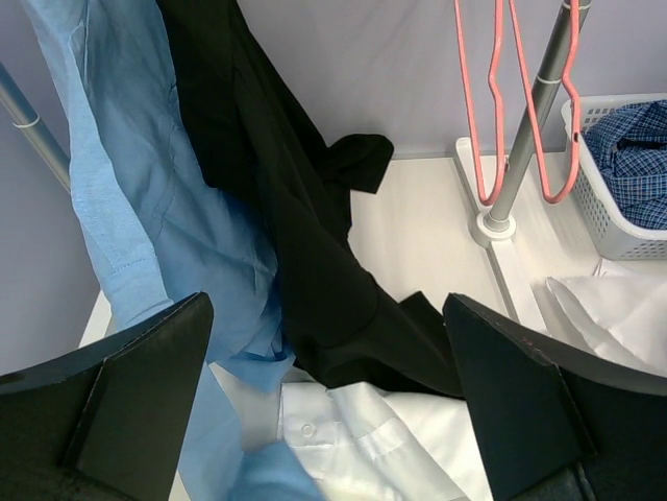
[request] How far is the surface at (105, 41) from me, looking through this camera (metres)?
[reply] 0.27 metres
[request] From where the camera stands, is the surface at (462, 479) or the surface at (245, 392) closer?
[reply] the surface at (462, 479)
[request] need distance the surface at (172, 454) to the surface at (462, 479)
[metres]
[reply] 0.35 metres
[request] How far is the surface at (105, 41) from the surface at (637, 170) (metres)?
[reply] 0.61 metres
[request] Is the surface at (522, 375) nearer the camera than the surface at (172, 454), or is it the reverse?
[reply] the surface at (522, 375)
[request] The surface at (188, 380) — depth (metres)?
[reply] 0.12 metres
